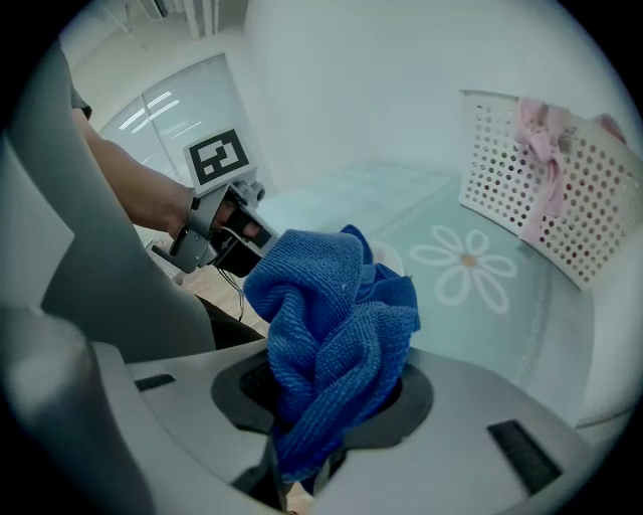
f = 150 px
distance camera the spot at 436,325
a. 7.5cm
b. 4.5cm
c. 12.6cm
c
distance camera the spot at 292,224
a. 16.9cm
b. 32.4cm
b
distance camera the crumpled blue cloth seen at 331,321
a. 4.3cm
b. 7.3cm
b
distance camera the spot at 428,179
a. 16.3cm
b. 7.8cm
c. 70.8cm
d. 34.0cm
d
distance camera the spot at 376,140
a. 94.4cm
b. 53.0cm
b
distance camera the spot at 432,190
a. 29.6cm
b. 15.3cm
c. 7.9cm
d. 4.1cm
a
